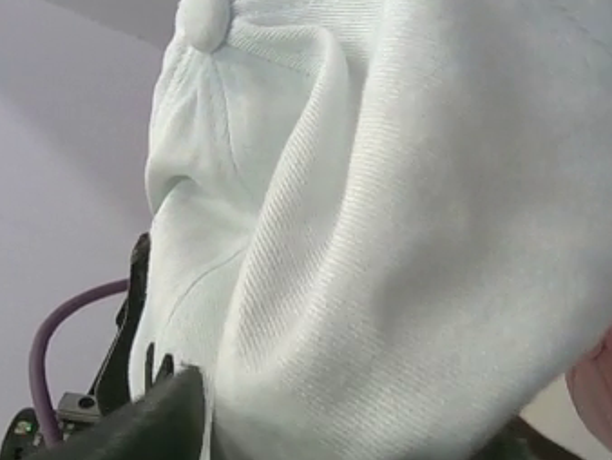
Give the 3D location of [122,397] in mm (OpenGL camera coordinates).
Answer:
(-66, -60, -255)

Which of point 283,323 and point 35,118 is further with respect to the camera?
point 35,118

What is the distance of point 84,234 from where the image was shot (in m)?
0.980

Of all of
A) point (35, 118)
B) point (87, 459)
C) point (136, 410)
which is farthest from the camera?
point (35, 118)

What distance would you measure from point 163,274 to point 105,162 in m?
0.851

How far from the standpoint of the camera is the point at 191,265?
0.599 feet

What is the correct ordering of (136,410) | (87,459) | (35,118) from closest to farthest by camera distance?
1. (87,459)
2. (136,410)
3. (35,118)

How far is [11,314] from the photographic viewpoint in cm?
94.1

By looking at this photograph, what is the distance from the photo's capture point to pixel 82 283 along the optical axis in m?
0.968

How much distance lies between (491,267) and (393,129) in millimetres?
26

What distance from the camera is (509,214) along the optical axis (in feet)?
0.347

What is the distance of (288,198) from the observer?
12.6cm

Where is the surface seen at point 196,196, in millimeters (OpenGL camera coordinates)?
(-29, 9, -196)

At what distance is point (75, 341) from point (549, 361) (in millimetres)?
929

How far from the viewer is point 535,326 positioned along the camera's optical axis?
10.0cm

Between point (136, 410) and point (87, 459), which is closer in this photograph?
point (87, 459)

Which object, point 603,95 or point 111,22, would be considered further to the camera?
point 111,22

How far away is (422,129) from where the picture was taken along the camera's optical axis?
0.108 metres

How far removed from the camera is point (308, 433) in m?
0.112

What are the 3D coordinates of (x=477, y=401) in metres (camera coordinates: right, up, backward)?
(0.025, -0.025, -0.099)

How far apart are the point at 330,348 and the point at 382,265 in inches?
0.60

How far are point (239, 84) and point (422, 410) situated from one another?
0.327ft
